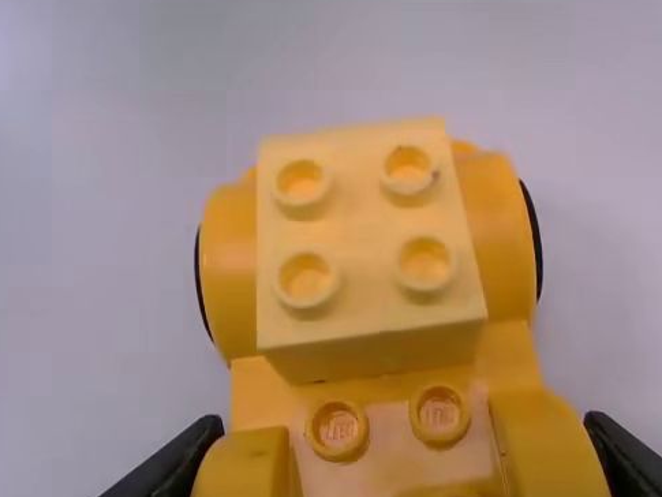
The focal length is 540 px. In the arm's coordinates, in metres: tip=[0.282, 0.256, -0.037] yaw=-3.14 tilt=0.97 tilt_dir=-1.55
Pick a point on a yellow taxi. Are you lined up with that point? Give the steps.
Yellow taxi: at (373, 236)
Going straight down, the gripper lands at: (406, 445)
Offset right in the picture: about -0.004 m
Offset up in the picture: about 0.025 m
Picture right, in the arm's axes = (cos(yaw), sin(yaw)) = (cos(-3.14), sin(-3.14)) = (-1.000, -0.002)
Picture up, in the arm's axes = (-sin(yaw), cos(yaw)) = (0.002, -1.000)
Move = offset right * picture right + offset up * picture up = -0.004 * (-1.000, -0.002) + 0.025 * (0.002, -1.000) = (0.004, -0.025) m
Target = tip + move = (0.282, 0.256) + (0.004, -0.025) = (0.286, 0.231) m
Distance to move = sqrt(0.004^2 + (-0.025)^2) = 0.025 m
Lined up (within 0.02 m)? 0.025 >= 0.02, so no
